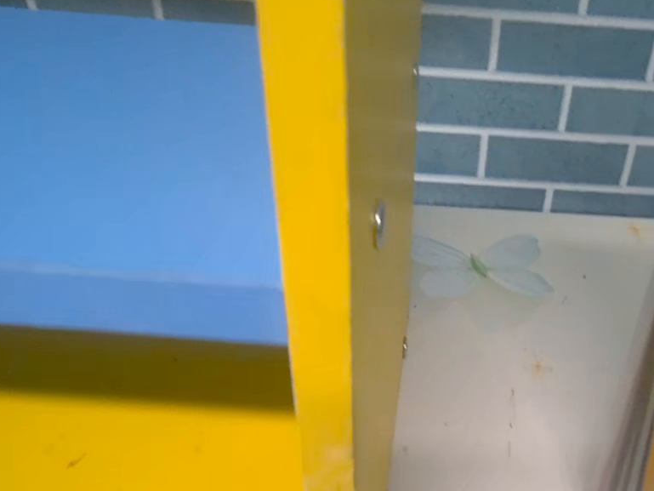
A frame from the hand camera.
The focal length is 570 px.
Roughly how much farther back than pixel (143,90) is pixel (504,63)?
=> 22.3 centimeters
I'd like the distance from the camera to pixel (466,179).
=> 48.3 centimeters
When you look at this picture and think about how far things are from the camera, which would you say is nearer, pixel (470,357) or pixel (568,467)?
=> Pixel (568,467)
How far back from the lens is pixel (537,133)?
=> 45.0 centimeters
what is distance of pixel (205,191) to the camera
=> 14.5 centimeters
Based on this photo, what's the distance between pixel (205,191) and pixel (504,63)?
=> 35.3 centimeters
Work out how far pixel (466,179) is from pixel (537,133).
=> 6.8 centimeters
